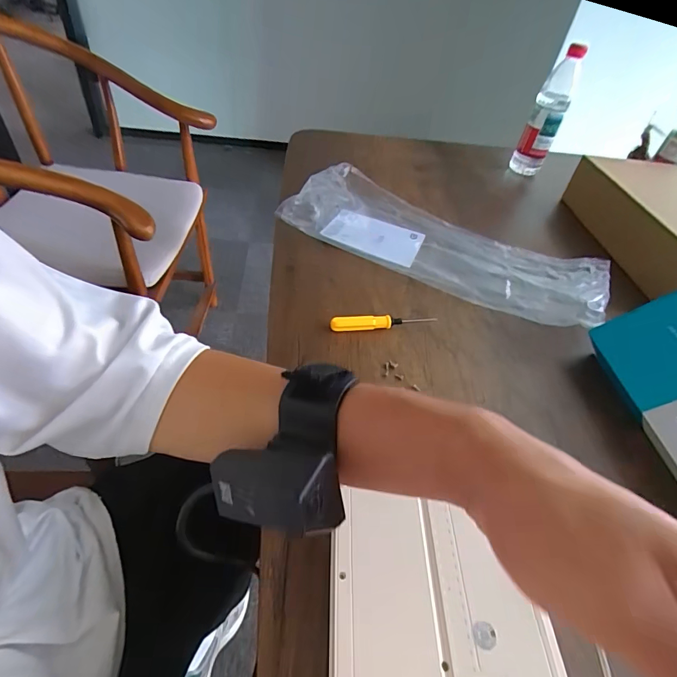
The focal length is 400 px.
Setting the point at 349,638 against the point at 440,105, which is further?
the point at 440,105

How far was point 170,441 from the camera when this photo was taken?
0.824 ft

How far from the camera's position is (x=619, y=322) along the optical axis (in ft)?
1.460

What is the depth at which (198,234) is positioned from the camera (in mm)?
1337

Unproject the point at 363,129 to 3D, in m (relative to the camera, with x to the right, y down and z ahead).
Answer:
(0.052, -0.436, 0.839)

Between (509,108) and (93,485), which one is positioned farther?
(509,108)

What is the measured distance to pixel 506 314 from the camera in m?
0.513

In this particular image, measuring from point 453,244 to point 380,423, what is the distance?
48.7 centimetres

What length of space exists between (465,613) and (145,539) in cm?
39.5

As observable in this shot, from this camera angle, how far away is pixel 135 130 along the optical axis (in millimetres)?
2223

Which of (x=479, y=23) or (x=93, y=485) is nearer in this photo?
(x=93, y=485)

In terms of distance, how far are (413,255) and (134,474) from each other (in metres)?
0.468

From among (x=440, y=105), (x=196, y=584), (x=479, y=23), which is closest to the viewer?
(x=196, y=584)

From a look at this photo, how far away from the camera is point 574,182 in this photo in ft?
2.496

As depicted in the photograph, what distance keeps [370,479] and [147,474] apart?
402 millimetres

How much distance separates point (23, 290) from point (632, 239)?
0.892 m

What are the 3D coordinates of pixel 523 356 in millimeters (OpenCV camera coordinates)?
(217, 21, 473)

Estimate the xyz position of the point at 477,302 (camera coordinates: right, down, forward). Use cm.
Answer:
(18.2, -4.7, 52.6)

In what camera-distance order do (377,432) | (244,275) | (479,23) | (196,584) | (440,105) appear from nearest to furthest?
(377,432)
(196,584)
(479,23)
(440,105)
(244,275)

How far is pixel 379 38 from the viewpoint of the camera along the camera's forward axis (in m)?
0.445

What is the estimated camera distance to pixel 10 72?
1.063 meters

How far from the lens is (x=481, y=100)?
2.558ft

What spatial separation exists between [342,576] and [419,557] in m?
0.052
